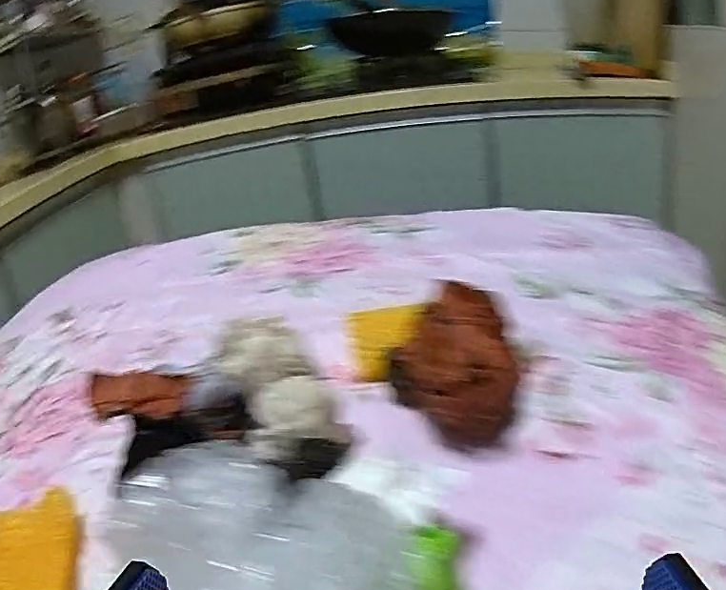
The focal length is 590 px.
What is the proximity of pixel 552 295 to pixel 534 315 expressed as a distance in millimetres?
36

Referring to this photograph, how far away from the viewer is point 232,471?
0.155m

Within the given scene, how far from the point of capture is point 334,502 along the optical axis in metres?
0.155

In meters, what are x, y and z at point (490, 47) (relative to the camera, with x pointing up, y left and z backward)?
(0.718, -0.342, -1.543)

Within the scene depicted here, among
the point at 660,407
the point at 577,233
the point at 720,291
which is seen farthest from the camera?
the point at 720,291

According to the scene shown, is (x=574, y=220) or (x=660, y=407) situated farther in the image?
(x=574, y=220)

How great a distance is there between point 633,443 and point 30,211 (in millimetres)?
1009

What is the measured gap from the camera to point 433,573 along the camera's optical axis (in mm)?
174

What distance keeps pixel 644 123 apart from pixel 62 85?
1418mm

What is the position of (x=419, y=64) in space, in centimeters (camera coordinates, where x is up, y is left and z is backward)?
(57.0, -12.8, -135.8)

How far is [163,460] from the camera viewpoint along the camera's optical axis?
0.509 feet

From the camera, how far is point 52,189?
3.214 feet

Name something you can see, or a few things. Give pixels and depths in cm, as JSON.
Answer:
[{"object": "brown crumpled paper", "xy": [460, 361], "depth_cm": 26.4}, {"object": "orange sponge", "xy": [22, 566], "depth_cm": 21.4}]

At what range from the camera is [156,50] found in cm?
159.6

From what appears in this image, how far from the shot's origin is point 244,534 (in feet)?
0.456

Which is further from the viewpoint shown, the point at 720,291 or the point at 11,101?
the point at 11,101

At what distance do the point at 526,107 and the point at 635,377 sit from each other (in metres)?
0.925

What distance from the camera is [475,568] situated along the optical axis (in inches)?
8.09
